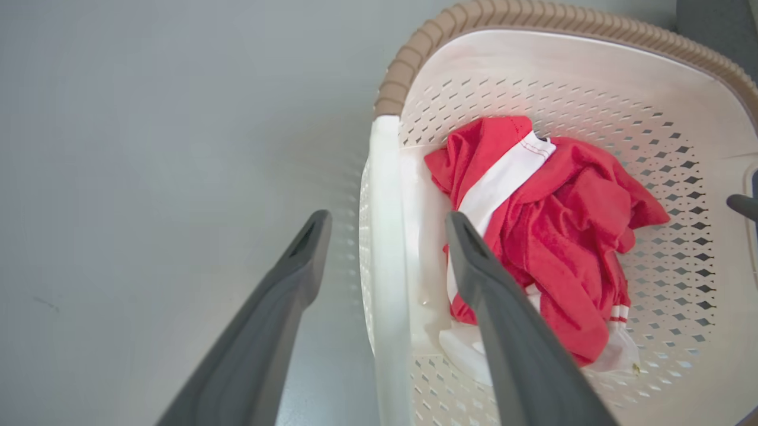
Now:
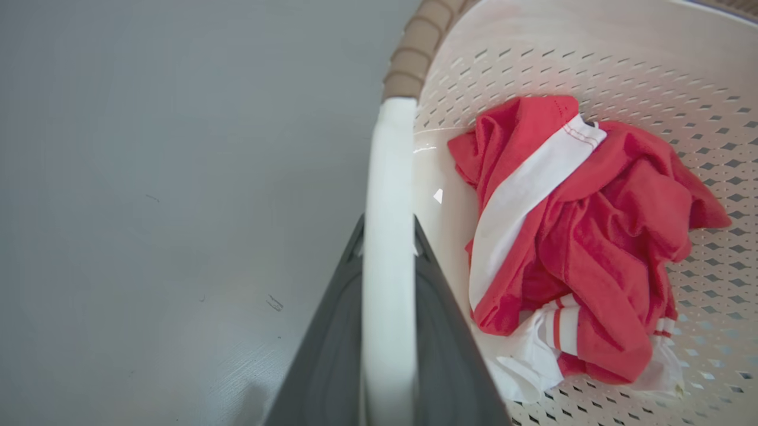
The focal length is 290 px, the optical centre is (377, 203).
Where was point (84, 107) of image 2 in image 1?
out of view
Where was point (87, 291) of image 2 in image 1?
out of view
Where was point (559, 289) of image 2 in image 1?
moved
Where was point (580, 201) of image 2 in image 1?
moved
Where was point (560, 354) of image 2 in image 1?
out of view
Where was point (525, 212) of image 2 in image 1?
moved
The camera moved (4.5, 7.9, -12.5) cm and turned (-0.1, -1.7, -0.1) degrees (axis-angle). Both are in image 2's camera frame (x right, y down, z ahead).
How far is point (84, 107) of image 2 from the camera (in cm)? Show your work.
Match in image 1: out of view, so can't triangulate
Depth ≈ 31.5 cm
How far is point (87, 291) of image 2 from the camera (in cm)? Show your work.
Match in image 1: out of view, so can't triangulate
Depth ≈ 27.8 cm
